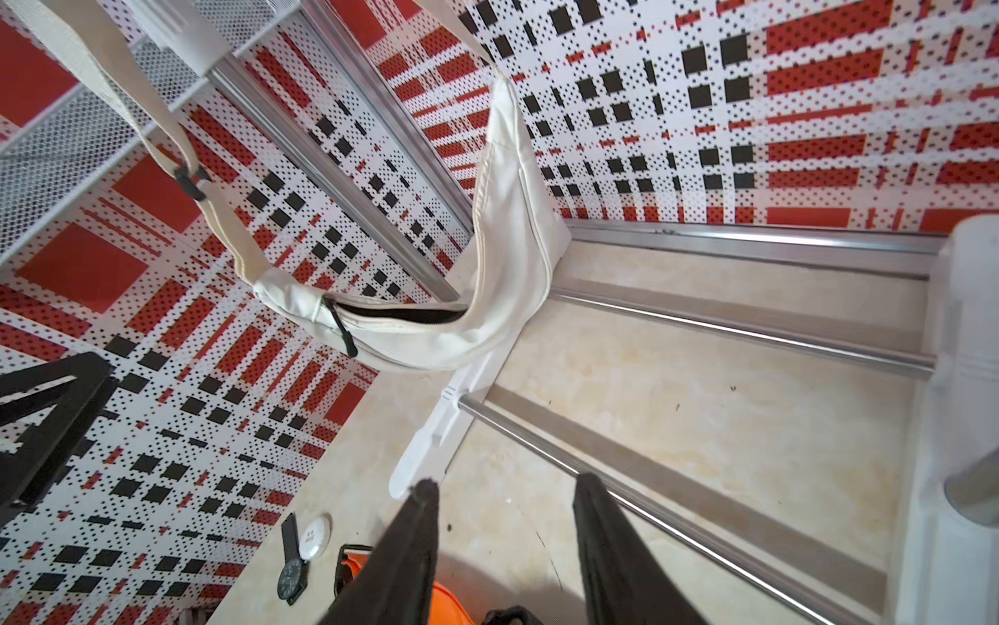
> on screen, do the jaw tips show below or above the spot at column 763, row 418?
below
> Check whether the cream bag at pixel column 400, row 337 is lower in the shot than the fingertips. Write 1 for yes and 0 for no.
0
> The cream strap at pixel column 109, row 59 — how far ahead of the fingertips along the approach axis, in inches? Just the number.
5.5
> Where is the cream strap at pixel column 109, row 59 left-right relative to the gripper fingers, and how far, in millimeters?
left by 195
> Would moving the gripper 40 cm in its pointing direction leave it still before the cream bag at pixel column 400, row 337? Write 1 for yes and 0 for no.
0
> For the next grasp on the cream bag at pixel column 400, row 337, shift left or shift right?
left
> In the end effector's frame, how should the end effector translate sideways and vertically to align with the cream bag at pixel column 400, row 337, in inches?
left by 3.3 and down by 2.2
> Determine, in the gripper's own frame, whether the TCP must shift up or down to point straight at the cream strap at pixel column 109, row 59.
up
